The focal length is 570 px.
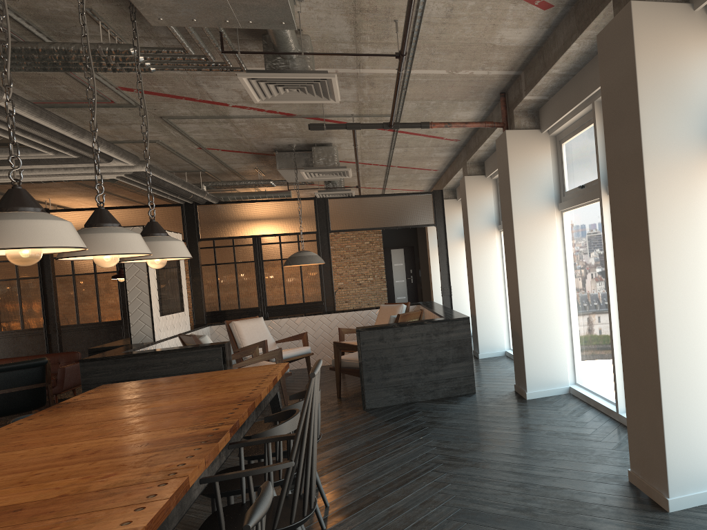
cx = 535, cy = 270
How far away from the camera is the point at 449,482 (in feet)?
12.0

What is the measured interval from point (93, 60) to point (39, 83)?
147 cm

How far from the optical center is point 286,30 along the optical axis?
349cm

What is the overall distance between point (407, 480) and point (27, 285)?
9.42m

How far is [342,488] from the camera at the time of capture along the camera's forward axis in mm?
3722

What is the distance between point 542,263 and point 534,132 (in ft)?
4.32

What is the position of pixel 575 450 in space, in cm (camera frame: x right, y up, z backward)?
(29, -128, -409)

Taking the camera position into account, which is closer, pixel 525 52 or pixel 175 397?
pixel 175 397

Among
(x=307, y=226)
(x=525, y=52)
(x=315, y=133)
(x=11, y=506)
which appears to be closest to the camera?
(x=11, y=506)

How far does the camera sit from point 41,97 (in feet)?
16.0

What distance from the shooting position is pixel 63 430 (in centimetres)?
259

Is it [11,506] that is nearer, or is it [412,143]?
[11,506]

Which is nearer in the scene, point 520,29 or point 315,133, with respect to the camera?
point 520,29

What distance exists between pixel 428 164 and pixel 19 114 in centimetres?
585

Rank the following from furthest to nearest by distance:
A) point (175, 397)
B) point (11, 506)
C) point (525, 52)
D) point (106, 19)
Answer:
point (525, 52) → point (106, 19) → point (175, 397) → point (11, 506)

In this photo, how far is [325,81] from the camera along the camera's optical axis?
12.9 feet

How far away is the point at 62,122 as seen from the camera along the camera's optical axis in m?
4.47

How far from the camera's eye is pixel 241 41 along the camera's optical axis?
409cm

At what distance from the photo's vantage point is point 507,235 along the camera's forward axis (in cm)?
591

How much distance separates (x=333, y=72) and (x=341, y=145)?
2862 mm

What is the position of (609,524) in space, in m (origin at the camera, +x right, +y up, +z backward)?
(0.38, -1.29, -2.93)

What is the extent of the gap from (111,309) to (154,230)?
8235mm

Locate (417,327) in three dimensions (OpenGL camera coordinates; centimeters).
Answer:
(-123, -59, -599)
